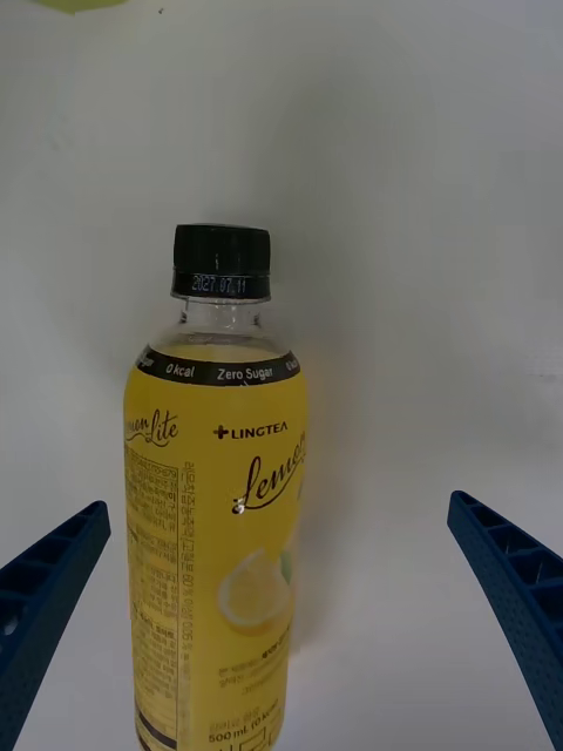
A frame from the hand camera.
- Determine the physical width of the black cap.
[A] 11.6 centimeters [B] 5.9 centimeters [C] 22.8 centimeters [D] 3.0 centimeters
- [D] 3.0 centimeters
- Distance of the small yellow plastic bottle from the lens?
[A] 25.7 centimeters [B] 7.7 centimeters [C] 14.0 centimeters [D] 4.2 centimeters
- [C] 14.0 centimeters
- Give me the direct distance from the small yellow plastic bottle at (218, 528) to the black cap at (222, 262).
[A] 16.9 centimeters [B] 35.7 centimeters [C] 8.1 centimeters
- [C] 8.1 centimeters
